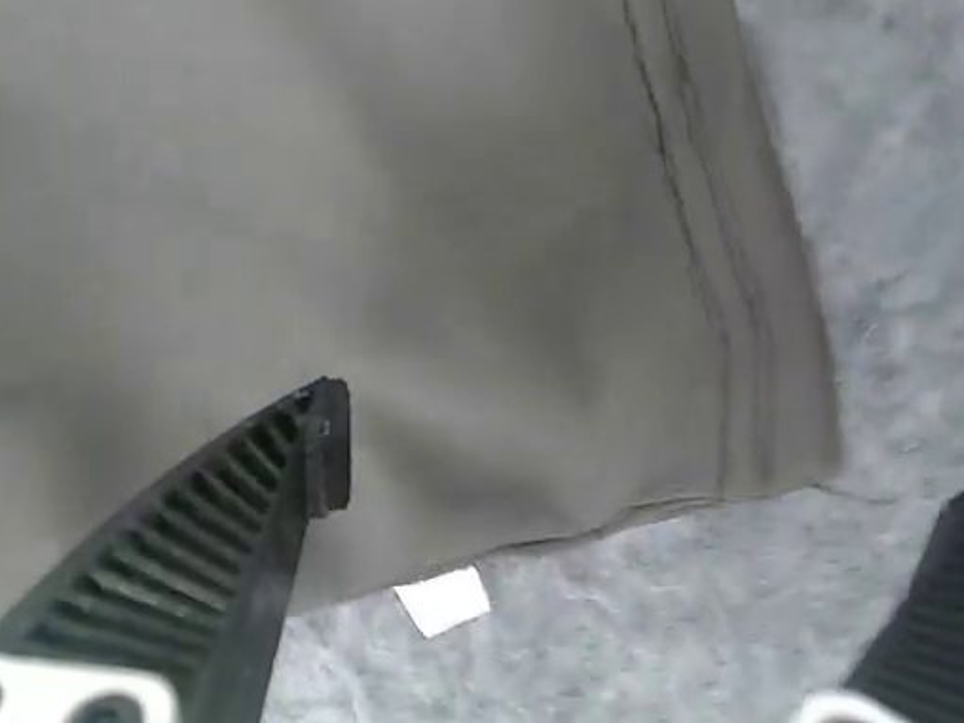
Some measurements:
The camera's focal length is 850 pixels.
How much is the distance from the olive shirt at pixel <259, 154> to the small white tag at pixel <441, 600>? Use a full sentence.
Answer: The direct distance between the olive shirt at pixel <259, 154> and the small white tag at pixel <441, 600> works out to 9.6 centimeters.
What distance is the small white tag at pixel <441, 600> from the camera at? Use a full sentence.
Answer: The camera is separated from the small white tag at pixel <441, 600> by 17.2 centimeters.
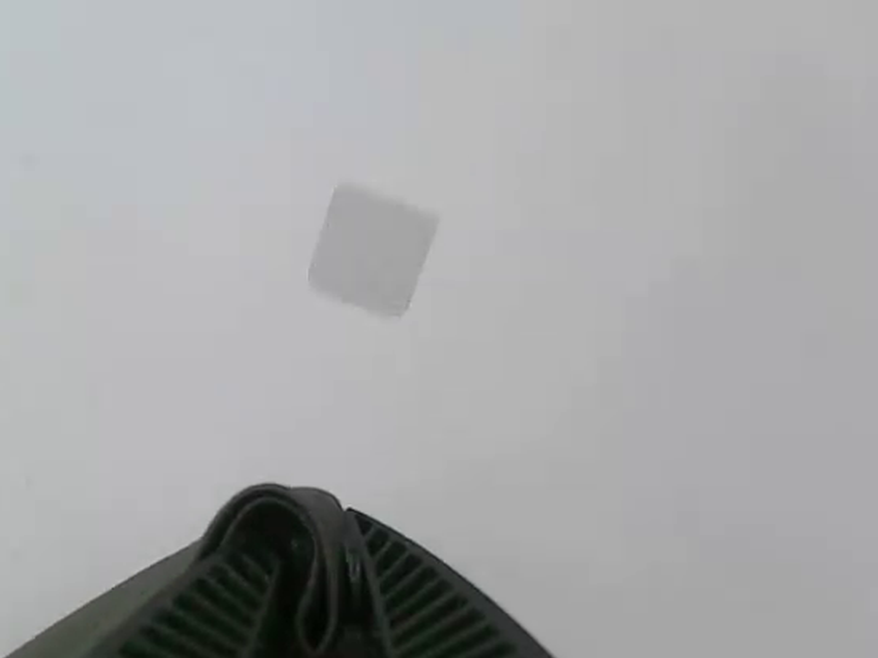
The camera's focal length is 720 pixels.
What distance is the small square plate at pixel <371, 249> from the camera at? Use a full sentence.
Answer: The camera is separated from the small square plate at pixel <371, 249> by 38.5 centimeters.
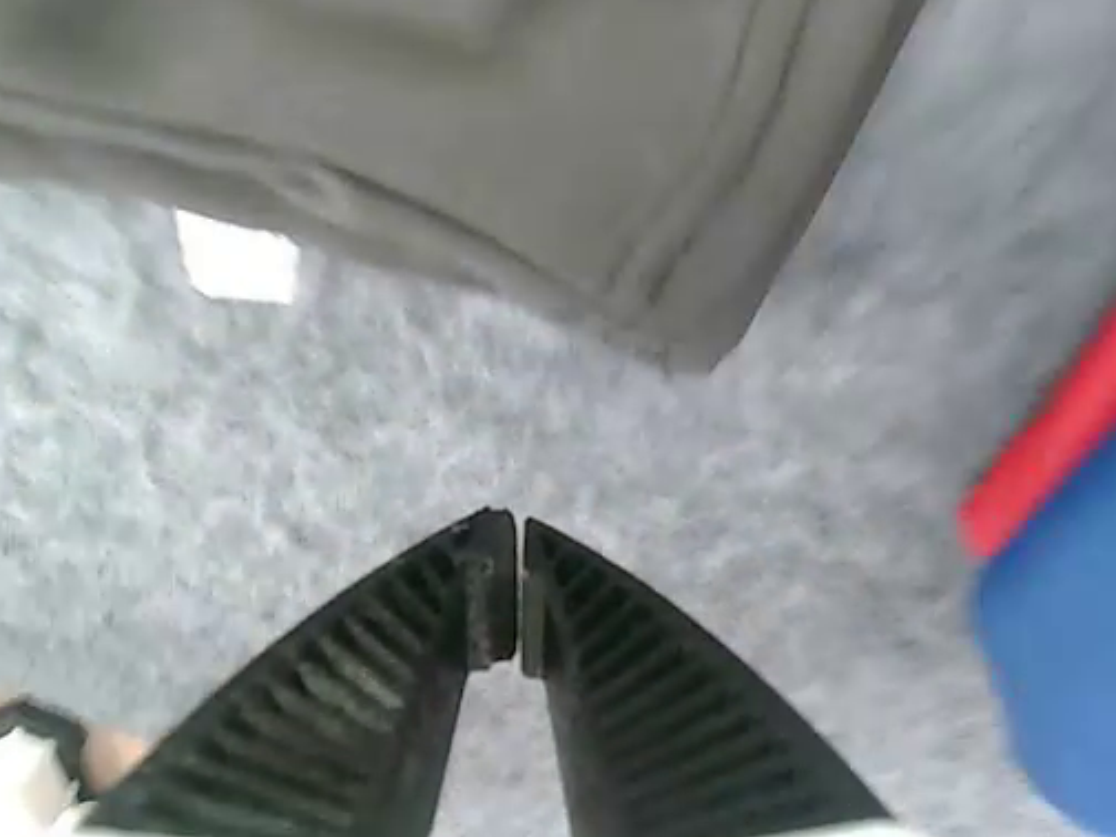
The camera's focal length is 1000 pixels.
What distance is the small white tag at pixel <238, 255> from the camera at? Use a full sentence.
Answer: The camera is separated from the small white tag at pixel <238, 255> by 17.1 centimeters.
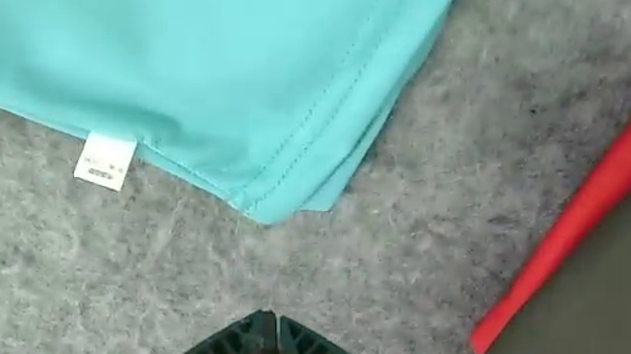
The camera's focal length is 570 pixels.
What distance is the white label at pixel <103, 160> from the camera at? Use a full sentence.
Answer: The camera is separated from the white label at pixel <103, 160> by 18.9 centimeters.
